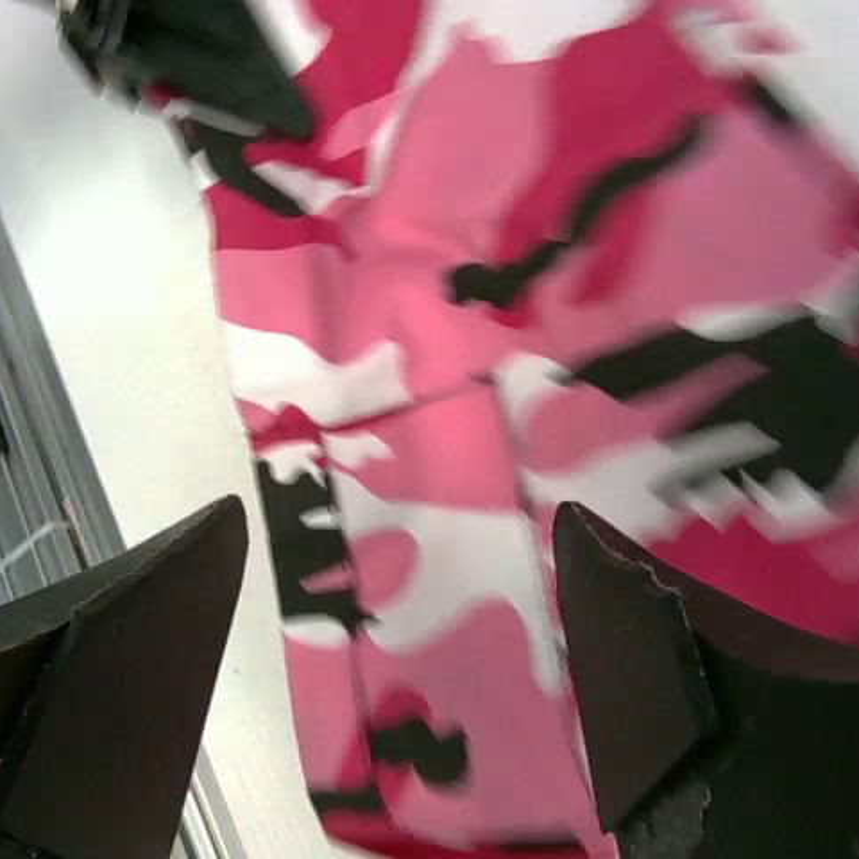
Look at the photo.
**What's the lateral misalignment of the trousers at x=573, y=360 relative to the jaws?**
0.058 m to the right

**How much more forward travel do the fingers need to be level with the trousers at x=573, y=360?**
0.100 m

